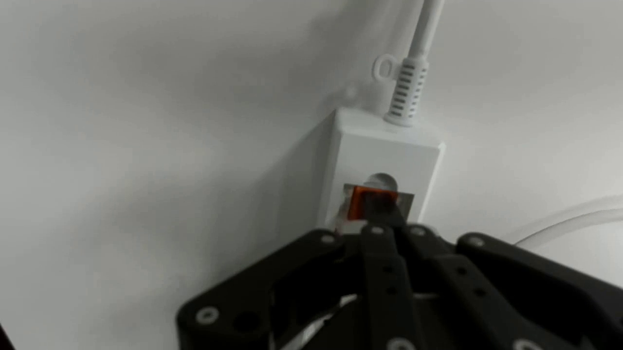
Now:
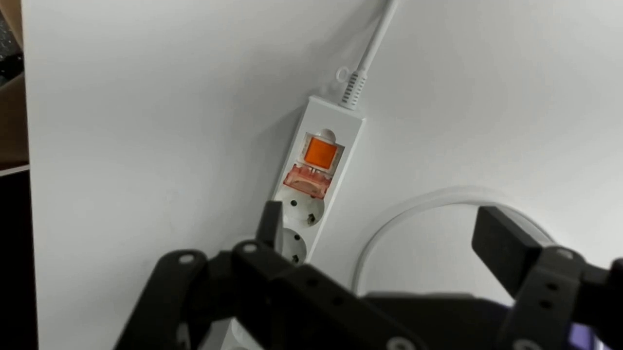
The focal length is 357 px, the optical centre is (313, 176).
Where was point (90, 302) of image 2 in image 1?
out of view
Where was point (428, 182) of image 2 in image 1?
[533, 200]
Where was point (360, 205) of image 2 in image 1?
hidden
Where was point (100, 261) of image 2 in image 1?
out of view
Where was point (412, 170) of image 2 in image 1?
[509, 189]
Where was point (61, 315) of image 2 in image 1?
out of view
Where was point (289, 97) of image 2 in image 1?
[299, 119]
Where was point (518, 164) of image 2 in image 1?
out of view
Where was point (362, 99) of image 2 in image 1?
[420, 100]
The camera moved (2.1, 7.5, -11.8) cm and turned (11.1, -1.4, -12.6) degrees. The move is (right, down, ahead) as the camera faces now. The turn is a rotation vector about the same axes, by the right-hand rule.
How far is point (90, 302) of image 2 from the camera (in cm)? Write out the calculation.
In image 1: out of view, so can't triangulate
Depth by eye ~ 39.8 cm
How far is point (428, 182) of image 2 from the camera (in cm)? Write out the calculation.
In image 1: (533, 200)
Lens distortion: small
With the camera's turn undone = (533, 200) rotated by (-11.1, 1.4, 12.6) degrees = (537, 324)
Shift in y = 324 - 182 = 142 px
Pixels from centre = 324 - 176 = 148 px
Depth = (focal length * move down - pixels from centre * move ahead) / shift = (357 * 7.5 - 148 * (-11.8)) / 142 = (2677.5 - (-1746.4)) / 142 = 4423.9 / 142 = 31.2 cm
